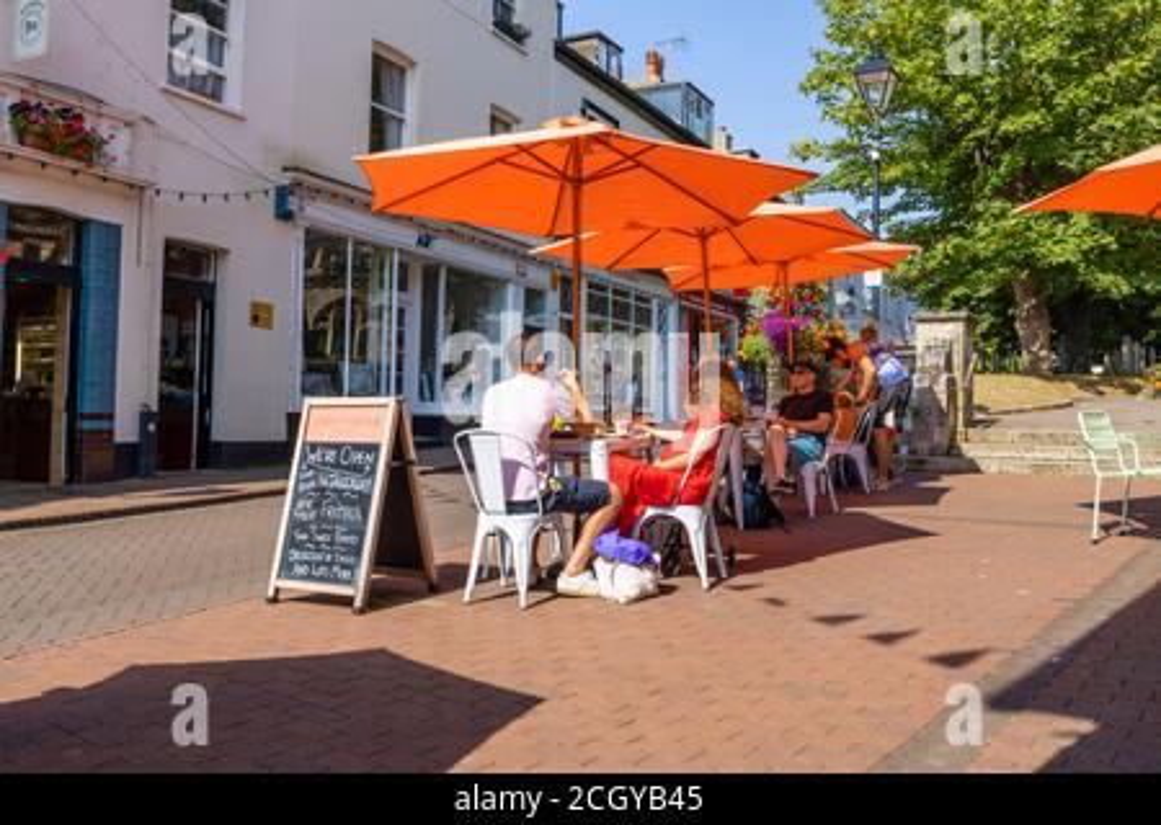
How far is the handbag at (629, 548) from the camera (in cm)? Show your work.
Edges: (595, 540), (658, 561)
True size ≈ 39.6 cm
Apparent size = √((658 − 595)² + (561 − 540)²) = 66 px
Focal length ≈ 1040 px
Distance from the camera = focal length × true size ÷ apparent size = 1040 × 39.6 ÷ 66 = 624.0 cm
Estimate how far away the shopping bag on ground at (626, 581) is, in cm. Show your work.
Edges: (594, 573), (659, 584)
True size ≈ 38.2 cm
Apparent size = √((659 − 594)² + (584 − 573)²) = 66 px
Distance from the camera = focal length × true size ÷ apparent size = 1040 × 38.2 ÷ 66 = 601.9 cm
